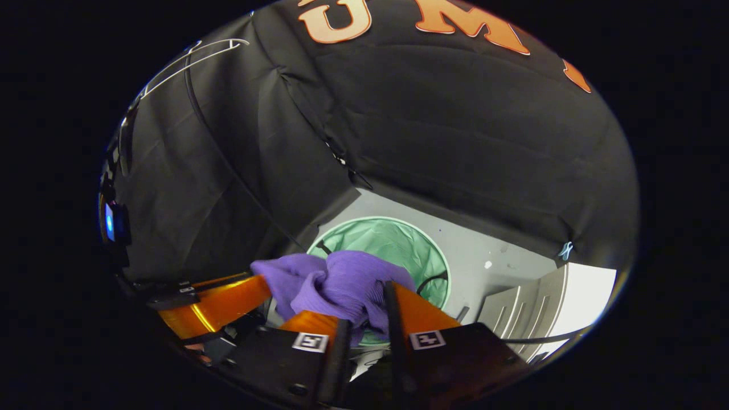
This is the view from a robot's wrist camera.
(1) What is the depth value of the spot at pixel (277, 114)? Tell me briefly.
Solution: It's about 74.0 cm away.
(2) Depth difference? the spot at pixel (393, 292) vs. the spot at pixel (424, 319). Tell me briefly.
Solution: Around 3.4 cm, I think.
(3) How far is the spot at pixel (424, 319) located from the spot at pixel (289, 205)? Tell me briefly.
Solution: approx 117.3 cm
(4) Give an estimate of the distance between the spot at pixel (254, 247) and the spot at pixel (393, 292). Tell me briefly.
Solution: That's roughly 112.0 cm.
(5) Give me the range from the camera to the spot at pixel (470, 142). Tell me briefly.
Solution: Approximately 59.9 cm.
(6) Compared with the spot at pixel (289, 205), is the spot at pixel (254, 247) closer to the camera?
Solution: Yep
